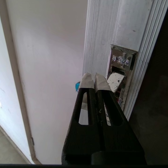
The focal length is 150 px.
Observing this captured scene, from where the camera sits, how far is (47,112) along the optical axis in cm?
79.8

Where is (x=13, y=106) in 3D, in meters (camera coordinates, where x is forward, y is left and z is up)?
(1.062, 0.503, -0.163)

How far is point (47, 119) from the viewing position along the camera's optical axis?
83.3 cm

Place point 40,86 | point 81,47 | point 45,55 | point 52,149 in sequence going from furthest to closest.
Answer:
point 52,149
point 40,86
point 45,55
point 81,47

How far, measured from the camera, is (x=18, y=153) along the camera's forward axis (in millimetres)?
1545

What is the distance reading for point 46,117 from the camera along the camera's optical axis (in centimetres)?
84.0

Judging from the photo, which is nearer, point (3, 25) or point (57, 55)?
point (57, 55)

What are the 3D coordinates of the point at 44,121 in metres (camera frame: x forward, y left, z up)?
(0.874, 0.231, -0.220)

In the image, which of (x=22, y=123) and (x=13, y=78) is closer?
(x=13, y=78)

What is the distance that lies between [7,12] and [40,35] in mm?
251

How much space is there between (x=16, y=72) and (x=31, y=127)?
17.33 inches

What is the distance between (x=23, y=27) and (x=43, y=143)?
767 mm

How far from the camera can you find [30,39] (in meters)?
0.630

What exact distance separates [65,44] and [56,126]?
46.0 centimetres

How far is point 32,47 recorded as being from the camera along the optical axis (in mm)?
644

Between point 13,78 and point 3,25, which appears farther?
point 13,78

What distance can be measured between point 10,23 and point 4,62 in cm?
25.8

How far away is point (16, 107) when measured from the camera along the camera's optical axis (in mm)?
1025

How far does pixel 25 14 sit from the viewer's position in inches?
22.76

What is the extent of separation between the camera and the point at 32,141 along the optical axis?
118.2cm

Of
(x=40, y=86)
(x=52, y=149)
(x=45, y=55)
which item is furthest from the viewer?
(x=52, y=149)

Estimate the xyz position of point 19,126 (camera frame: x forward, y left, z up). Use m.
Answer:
(1.163, 0.505, -0.336)

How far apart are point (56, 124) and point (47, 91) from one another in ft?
0.634
